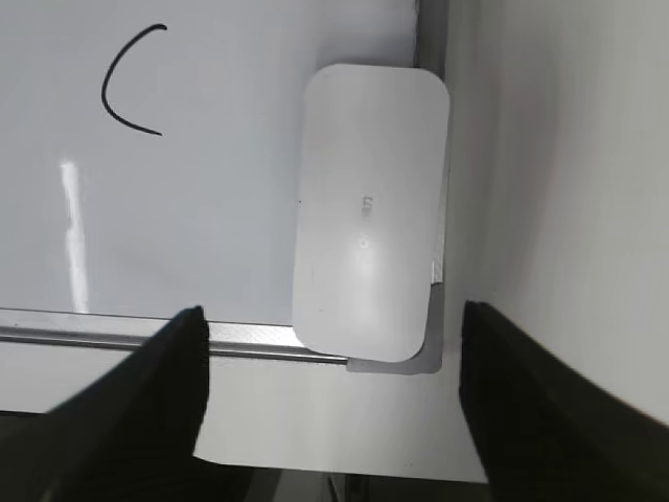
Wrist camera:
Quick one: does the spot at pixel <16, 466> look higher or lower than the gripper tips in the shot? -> lower
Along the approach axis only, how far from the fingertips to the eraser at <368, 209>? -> 0.117 m
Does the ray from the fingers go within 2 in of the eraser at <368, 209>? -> yes
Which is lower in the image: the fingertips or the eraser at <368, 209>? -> the fingertips
